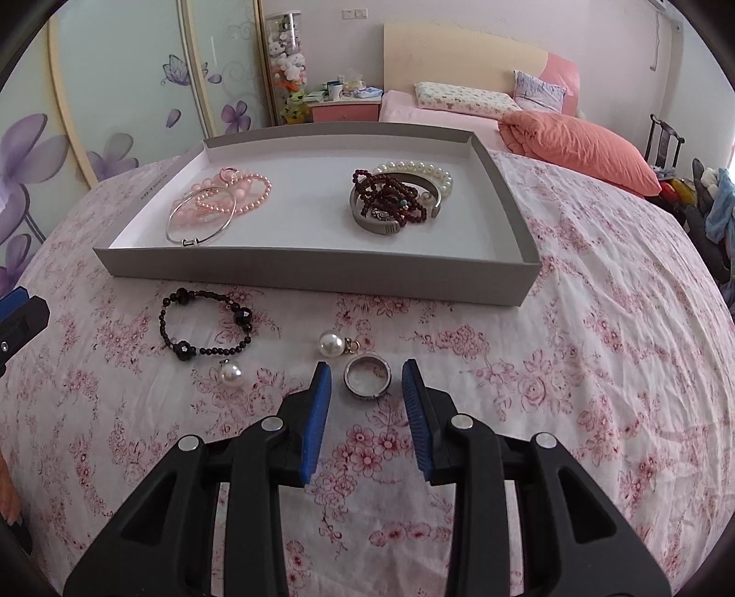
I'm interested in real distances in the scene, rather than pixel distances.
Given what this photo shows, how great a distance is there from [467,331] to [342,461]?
3.45 inches

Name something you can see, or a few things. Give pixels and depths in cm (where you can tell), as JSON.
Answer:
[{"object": "dark red bead string", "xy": [389, 197]}, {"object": "pearl earring", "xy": [331, 343], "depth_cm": 12.8}, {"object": "pink floral cloth", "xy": [597, 320], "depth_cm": 13.9}, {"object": "white pearl bracelet", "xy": [423, 167]}, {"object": "grey cardboard tray", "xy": [322, 270], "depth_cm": 14.0}, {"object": "thin silver bangle", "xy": [199, 219]}]

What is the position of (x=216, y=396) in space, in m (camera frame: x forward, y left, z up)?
(0.119, 0.074, -0.048)

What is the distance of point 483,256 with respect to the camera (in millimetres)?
171

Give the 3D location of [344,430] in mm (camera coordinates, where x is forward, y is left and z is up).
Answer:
(111, 10, -56)

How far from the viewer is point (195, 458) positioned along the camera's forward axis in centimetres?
5.2

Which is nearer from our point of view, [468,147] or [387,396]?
[387,396]

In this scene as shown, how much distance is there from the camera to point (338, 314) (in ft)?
0.49

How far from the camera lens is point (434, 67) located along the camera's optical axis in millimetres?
1399

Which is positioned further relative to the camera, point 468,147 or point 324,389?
point 468,147

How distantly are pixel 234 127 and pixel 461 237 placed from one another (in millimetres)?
1795

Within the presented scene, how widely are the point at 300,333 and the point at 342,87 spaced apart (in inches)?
78.73

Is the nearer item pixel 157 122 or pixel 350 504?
pixel 350 504

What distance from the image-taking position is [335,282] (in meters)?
0.15

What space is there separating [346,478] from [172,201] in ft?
0.98

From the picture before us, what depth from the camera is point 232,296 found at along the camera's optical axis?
158 mm

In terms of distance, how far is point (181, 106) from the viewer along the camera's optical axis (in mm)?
908

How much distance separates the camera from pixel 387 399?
12.0cm
